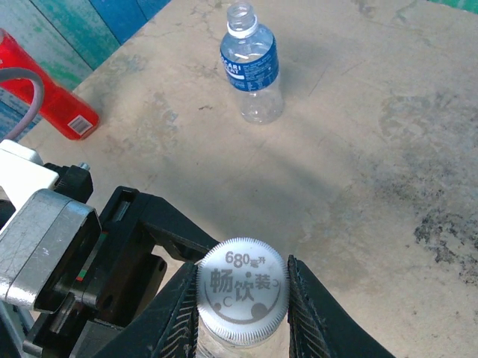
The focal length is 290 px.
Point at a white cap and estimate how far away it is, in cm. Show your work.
Position in the image: (243, 276)
Edge pixels: (197, 292), (288, 292)
Apparent span = 288 − 197 = 91 px
Real span ≈ 2.7 cm
Distance from the camera = focal length × real span / apparent span = 290 × 2.7 / 91 = 8.6 cm
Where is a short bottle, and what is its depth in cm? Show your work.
Position in the image: (249, 57)
Edge pixels: (224, 66), (277, 59)
Apparent span = √((277 − 224)² + (66 − 59)²) = 53 px
Real span ≈ 6.0 cm
Distance from the camera = focal length × real span / apparent span = 290 × 6.0 / 53 = 32.8 cm
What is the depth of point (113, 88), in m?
0.519
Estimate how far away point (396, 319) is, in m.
0.286
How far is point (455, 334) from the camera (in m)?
0.270
